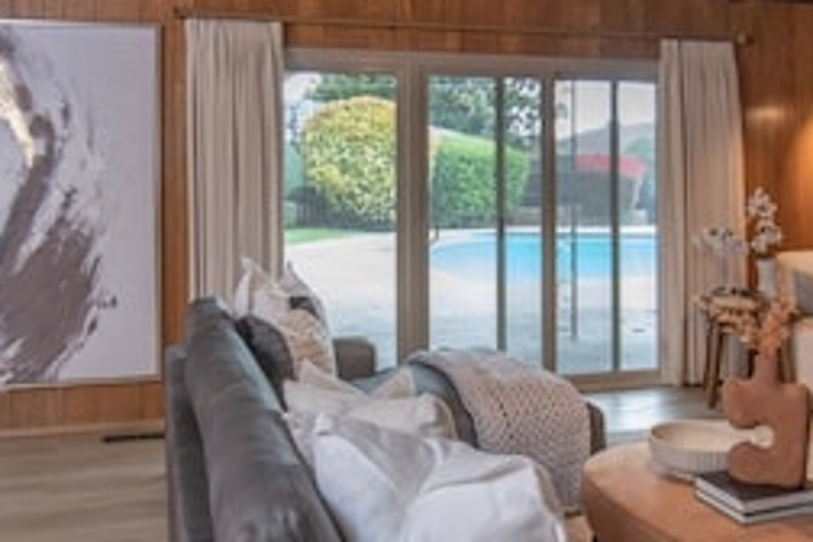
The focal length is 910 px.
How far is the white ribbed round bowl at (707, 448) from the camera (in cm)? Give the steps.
Edges: (647, 439), (751, 438)
Actual span: about 33.0 cm
Span in pixels = sqrt((751 - 647)^2 + (439 - 438)^2) = 104 px
Distance from the camera = focal length * actual span / span in pixels = 910 * 33.0 / 104 = 288.8 cm
